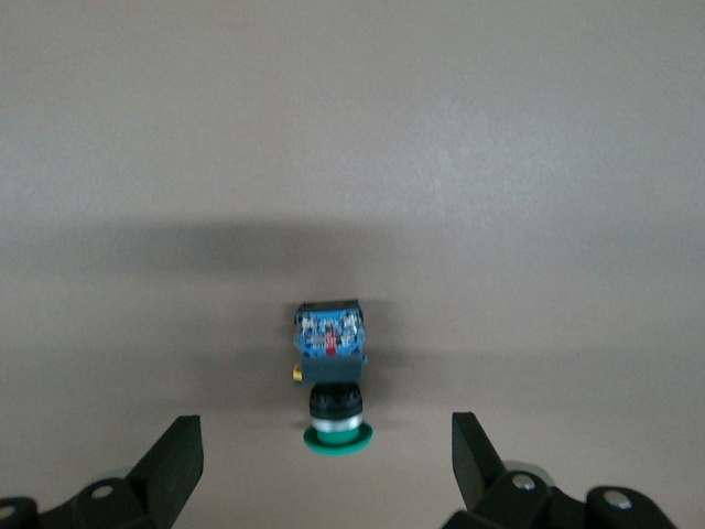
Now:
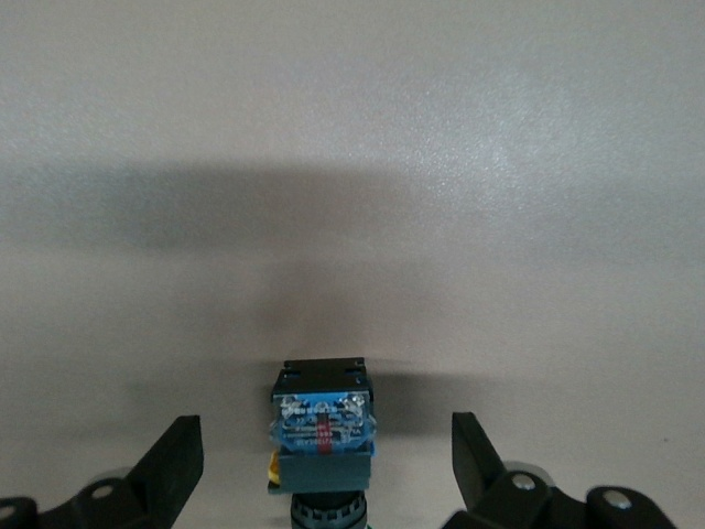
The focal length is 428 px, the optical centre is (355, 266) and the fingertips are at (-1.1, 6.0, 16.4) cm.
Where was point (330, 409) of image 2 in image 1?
[334, 324]
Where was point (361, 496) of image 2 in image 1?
[358, 390]
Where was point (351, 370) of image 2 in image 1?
[349, 303]
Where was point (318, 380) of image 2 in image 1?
[326, 307]
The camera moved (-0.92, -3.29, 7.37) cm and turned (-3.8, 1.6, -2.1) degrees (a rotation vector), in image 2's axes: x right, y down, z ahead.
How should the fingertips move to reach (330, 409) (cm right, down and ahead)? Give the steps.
In image 1: (334, 324)
Lens distortion: small
With the camera's turn undone = (334, 324) rotated by (3.8, -1.6, 2.1) degrees = (321, 294)
Parallax in y = 294 - 409 = -115 px
Pixels from centre = 294 - 266 = 28 px
Depth = (focal length * move down - pixels from centre * move ahead) / parallax = (428 * (-3.29) - 28 * 7.37) / (-115) = (-1408.12 - 206.36) / (-115) = -1614.48 / (-115) = 14.0 cm
Right of the camera = (x - centre x) * depth / focal length = (330 - 355) * 14.0 / 428 = -0.8 cm
Down from the camera = (y - centre y) * depth / focal length = (409 - 266) * 14.0 / 428 = 4.7 cm
Offset = (right, down, depth) - fingertips = (-0.8, 4.7, 14.0) - (-1.1, 6.0, 16.4) = (0.3, -1.3, -2.4) cm
Between the fingers? maybe
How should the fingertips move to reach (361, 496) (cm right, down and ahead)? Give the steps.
In image 1: (358, 390)
Lens distortion: small
With the camera's turn undone = (358, 390) rotated by (3.8, -1.6, 2.1) degrees = (342, 360)
Parallax in y = 360 - 496 = -136 px
Pixels from centre = 360 - 266 = 94 px
Depth = (focal length * move down - pixels from centre * move ahead) / parallax = (428 * (-3.29) - 94 * 7.37) / (-136) = (-1408.12 - 692.78) / (-136) = -2100.9 / (-136) = 15.4 cm
Right of the camera = (x - centre x) * depth / focal length = (361 - 355) * 15.4 / 428 = 0.2 cm
Down from the camera = (y - centre y) * depth / focal length = (496 - 266) * 15.4 / 428 = 8.3 cm
Offset = (right, down, depth) - fingertips = (0.2, 8.3, 15.4) - (-1.1, 6.0, 16.4) = (1.3, 2.3, -1.0) cm
Between the fingers? no
